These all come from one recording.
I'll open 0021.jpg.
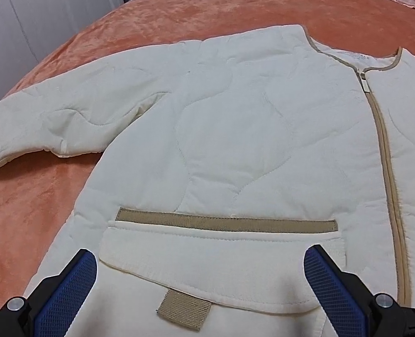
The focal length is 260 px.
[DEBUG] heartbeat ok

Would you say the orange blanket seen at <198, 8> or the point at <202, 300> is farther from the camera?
orange blanket seen at <198, 8>
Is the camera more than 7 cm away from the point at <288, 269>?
Yes.
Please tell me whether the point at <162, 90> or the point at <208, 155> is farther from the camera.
point at <162, 90>
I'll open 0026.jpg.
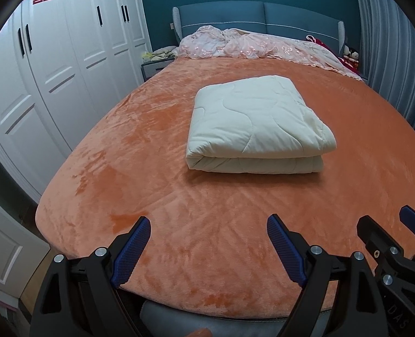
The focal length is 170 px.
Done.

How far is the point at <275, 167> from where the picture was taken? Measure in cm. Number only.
27.6
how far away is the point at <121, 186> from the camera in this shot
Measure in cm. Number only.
30.8
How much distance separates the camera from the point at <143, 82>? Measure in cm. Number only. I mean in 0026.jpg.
171.5
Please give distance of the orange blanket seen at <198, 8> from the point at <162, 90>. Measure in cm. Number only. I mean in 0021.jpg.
42.8
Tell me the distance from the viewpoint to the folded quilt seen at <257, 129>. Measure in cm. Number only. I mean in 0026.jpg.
24.8
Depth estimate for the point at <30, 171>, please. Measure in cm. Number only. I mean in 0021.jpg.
25.6
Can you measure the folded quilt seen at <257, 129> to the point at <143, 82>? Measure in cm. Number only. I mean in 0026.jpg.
194.6
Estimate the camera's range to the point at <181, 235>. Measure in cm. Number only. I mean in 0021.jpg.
17.0
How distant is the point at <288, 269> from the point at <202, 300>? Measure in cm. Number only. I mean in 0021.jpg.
5.6
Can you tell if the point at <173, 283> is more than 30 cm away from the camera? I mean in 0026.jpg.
No.
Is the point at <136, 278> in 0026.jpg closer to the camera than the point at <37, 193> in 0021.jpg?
Yes.
